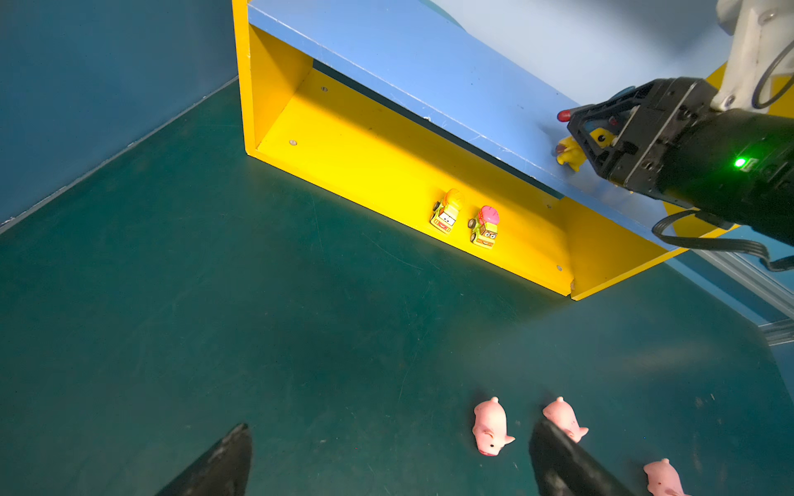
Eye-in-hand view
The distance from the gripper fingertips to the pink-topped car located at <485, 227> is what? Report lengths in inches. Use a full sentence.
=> The Euclidean distance from the gripper fingertips to the pink-topped car located at <485, 227> is 12.2 in.
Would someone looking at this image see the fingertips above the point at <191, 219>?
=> No.
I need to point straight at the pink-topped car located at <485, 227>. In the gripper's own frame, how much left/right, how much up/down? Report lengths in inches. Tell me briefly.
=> Shift 4.8 in right and 1.3 in down.
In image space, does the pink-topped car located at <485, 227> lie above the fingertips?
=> Yes.
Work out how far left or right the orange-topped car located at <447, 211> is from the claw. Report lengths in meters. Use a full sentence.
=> Relative to the jaws, the side-to-side position of the orange-topped car located at <447, 211> is 0.070 m right.
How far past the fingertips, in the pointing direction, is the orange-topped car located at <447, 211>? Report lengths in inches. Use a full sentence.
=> Only counting the approach direction, the orange-topped car located at <447, 211> is forward of the fingertip plane by 11.0 in.
